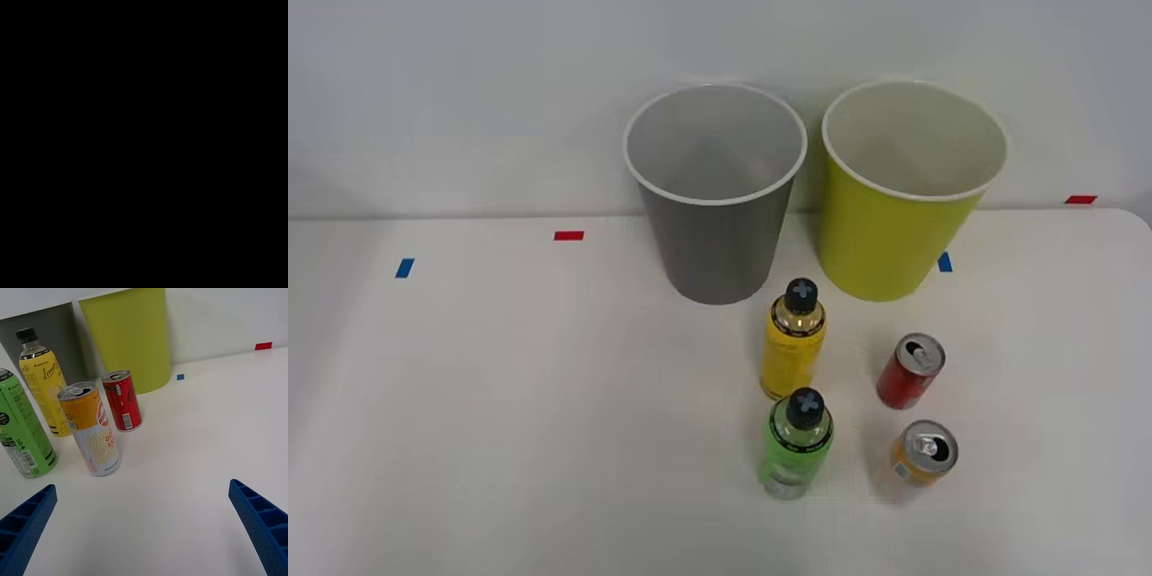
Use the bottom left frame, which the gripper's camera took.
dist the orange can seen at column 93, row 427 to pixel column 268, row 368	45.5 centimeters
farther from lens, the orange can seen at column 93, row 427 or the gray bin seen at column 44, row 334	The gray bin
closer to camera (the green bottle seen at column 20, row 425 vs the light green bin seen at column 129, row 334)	The green bottle
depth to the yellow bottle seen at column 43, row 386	41.4 centimeters
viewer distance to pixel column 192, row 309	60.9 centimeters
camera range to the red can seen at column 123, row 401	40.7 centimeters
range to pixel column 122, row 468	36.3 centimeters
